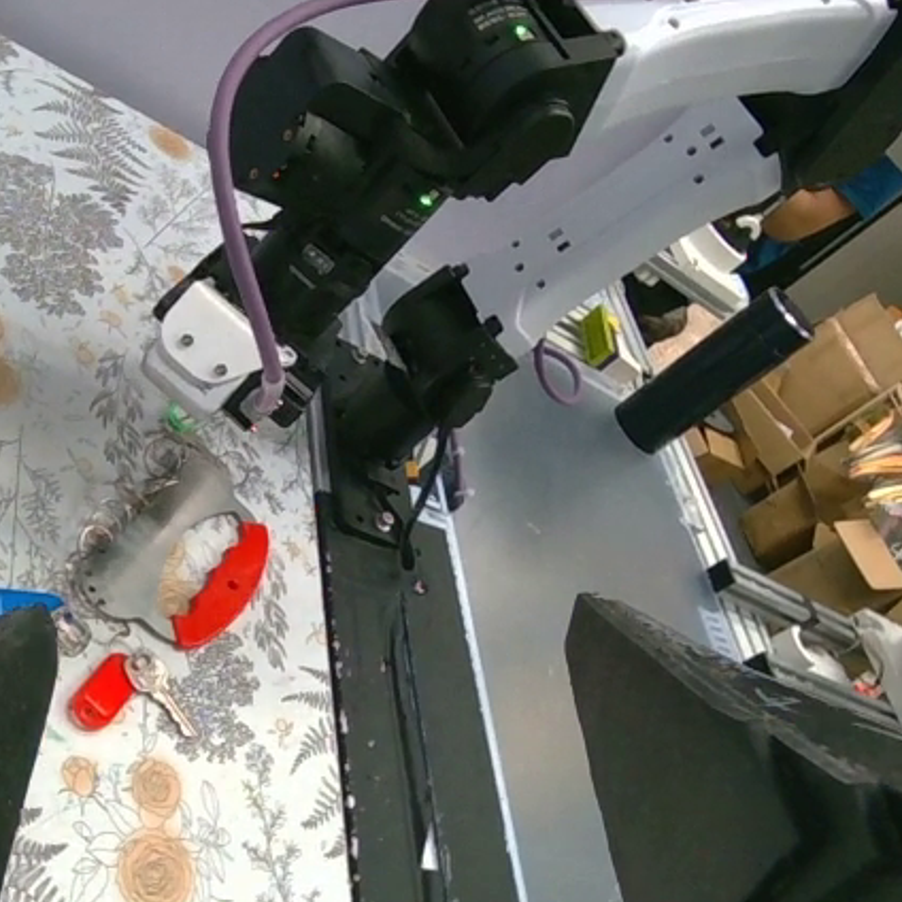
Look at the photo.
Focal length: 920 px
How far are the fingers' ends from the red key at pixel x=109, y=692?
Answer:
approximately 13.1 in
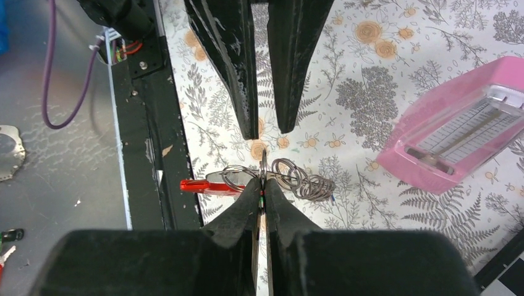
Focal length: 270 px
How far are the fingers' ends from the pink plastic pyramid-shaped metronome at pixel x=461, y=123?
Answer:
approximately 7.5 in
